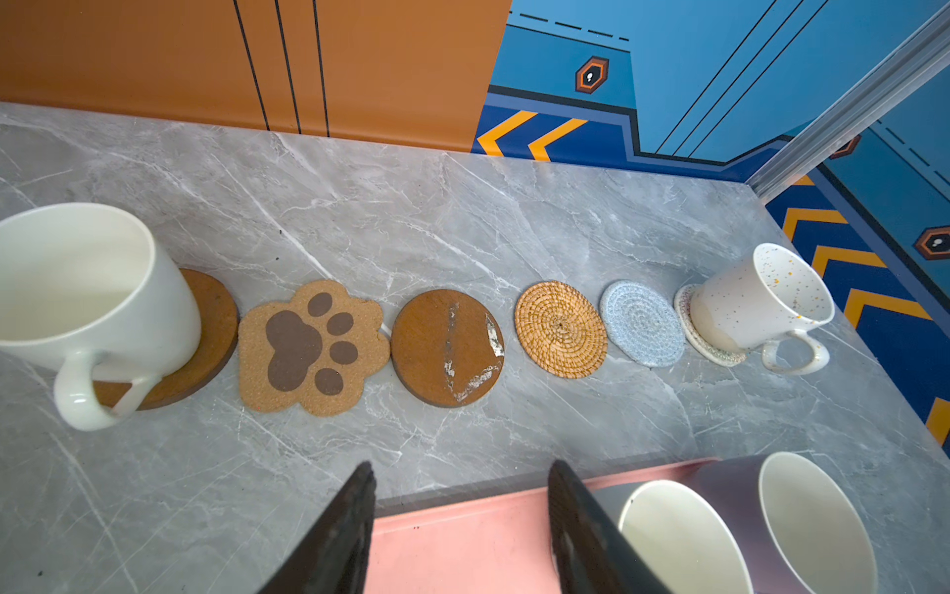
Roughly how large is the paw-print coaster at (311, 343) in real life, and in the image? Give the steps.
Physical size ~ 11.3 cm
Opposite edges: (312, 283), (315, 415)
Apparent size = sqrt((315 - 312)**2 + (415 - 283)**2) = 132 px
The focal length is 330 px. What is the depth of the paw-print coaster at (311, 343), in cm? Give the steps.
Depth = focal length * physical size / apparent size = 330 * 11.3 / 132 = 28.3 cm
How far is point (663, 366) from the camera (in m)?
0.372
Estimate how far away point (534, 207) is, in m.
0.454
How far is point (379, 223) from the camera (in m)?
0.379
